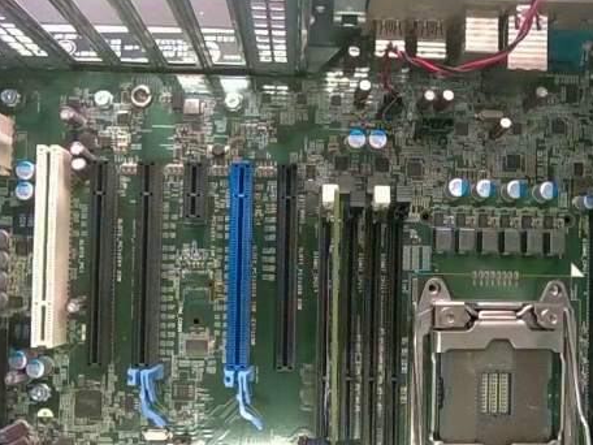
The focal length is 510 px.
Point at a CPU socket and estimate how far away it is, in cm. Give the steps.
Position in the image: (497, 415)
Opposite edges: (410, 392), (580, 392)
Size in the image = 580 - 410 = 170 px
Physical size ~ 7.8 cm
Distance = focal length * physical size / size in the image = 510 * 7.8 / 170 = 23.4 cm
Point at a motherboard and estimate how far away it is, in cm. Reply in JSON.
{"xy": [243, 268], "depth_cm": 22.6}
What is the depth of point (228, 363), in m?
0.223
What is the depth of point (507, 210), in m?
0.235
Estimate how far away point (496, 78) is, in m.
0.226
